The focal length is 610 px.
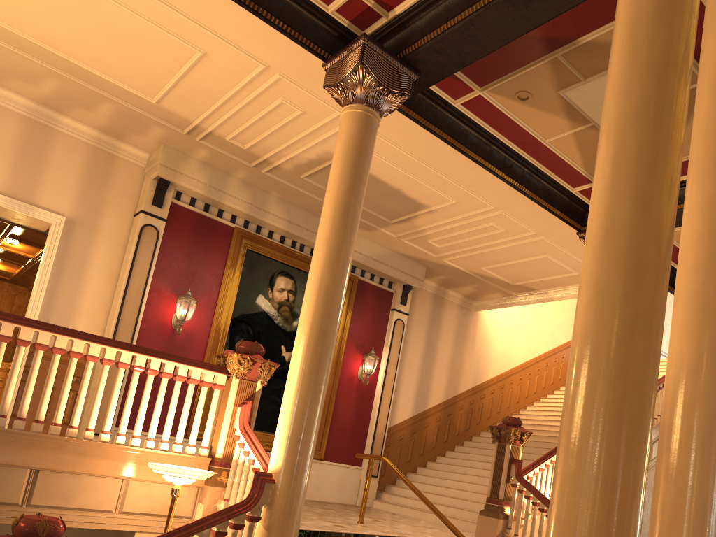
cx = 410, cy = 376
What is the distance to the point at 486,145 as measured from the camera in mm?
7072

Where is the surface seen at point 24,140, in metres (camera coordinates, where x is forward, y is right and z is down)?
(8.17, -5.16, -3.18)

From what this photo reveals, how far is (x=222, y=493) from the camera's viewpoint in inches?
229

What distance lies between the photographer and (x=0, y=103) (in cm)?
798

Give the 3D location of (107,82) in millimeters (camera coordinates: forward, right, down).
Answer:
(7410, -3690, -3591)

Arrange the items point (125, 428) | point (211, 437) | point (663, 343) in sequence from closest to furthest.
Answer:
1. point (125, 428)
2. point (211, 437)
3. point (663, 343)

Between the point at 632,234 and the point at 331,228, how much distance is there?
132 inches

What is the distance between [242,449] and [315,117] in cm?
424

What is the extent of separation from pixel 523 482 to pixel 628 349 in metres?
6.44

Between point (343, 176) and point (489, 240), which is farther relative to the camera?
point (489, 240)

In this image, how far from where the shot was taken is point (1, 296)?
40.9 ft

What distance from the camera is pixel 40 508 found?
16.3ft

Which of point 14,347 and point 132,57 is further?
point 14,347

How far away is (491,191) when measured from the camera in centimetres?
859

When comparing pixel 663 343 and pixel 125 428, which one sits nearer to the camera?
pixel 125 428

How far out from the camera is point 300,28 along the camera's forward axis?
549cm

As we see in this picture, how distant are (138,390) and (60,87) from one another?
4.07 m

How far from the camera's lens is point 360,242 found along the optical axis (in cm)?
1102

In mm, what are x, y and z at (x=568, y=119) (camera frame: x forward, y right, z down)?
(6493, 1695, -2744)

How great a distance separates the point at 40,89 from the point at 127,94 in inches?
49.0

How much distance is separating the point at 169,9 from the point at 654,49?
17.5 ft

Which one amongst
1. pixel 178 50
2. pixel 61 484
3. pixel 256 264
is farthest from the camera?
pixel 256 264

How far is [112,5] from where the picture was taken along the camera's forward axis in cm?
604
